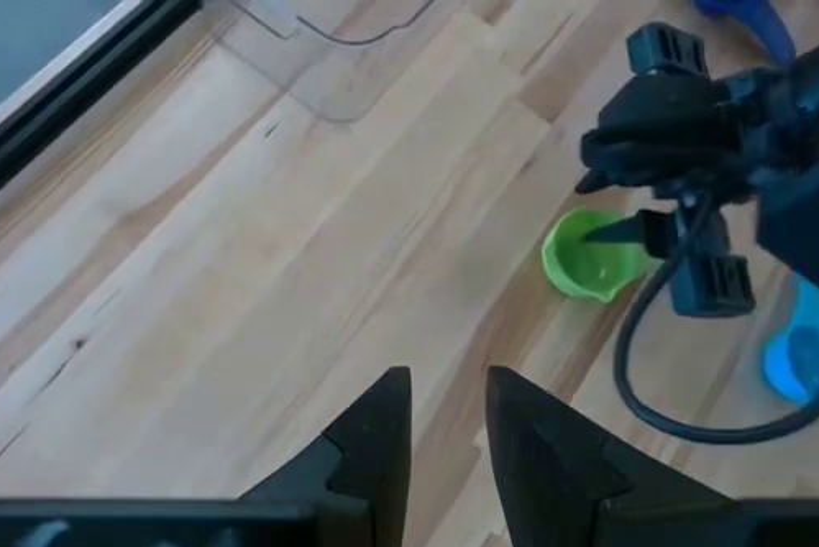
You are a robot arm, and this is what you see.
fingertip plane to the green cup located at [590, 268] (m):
0.285
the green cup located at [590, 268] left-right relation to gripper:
right
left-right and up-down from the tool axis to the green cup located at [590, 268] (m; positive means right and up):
0.127, -0.057
